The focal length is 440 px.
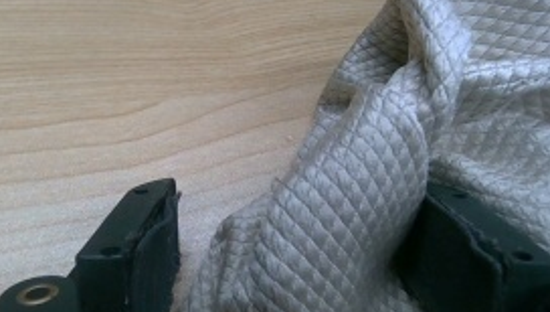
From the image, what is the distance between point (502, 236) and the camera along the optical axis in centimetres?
7.5

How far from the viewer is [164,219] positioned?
8.2cm

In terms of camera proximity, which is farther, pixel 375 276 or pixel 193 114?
pixel 193 114

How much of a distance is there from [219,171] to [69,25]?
0.250 ft

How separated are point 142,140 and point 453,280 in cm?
8.8

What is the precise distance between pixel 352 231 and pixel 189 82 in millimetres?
84

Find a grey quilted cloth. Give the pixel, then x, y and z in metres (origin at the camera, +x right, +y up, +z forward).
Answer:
(472, 110), at (0.043, 0.010, 0.099)

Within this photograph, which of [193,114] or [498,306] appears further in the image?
[193,114]

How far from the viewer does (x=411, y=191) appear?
3.34 inches

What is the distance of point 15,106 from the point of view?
12.6 cm

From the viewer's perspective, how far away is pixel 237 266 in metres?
0.08

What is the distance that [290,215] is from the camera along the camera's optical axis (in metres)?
0.07

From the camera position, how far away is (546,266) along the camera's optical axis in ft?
0.22

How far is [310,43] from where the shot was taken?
15.9cm

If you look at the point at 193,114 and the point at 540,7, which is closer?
the point at 540,7

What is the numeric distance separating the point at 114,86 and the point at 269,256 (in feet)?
0.29

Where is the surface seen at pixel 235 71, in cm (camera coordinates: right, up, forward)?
(-1.3, 2.7, 14.6)

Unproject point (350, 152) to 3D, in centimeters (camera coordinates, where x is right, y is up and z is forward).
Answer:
(1.3, 0.0, 7.9)
